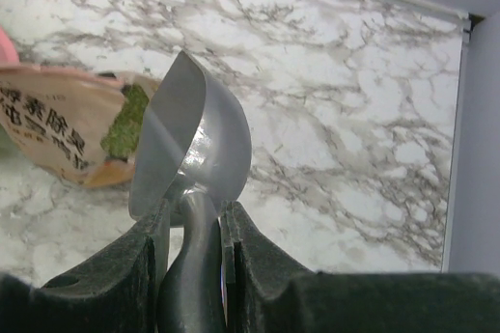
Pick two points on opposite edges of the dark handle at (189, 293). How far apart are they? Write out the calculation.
True size ~ 1.7 cm
Edge pixels: (159, 297), (220, 290)
Apparent size = sqrt((220 - 159)**2 + (297 - 290)**2) = 61 px
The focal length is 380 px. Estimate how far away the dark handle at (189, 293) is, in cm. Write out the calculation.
Distance from the camera = focal length * true size / apparent size = 380 * 1.7 / 61 = 10.6 cm
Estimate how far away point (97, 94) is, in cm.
30.5
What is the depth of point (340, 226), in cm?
56.3
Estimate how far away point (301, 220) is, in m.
0.559
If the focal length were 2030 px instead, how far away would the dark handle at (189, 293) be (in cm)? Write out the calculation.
Distance from the camera = focal length * true size / apparent size = 2030 * 1.7 / 61 = 56.6 cm
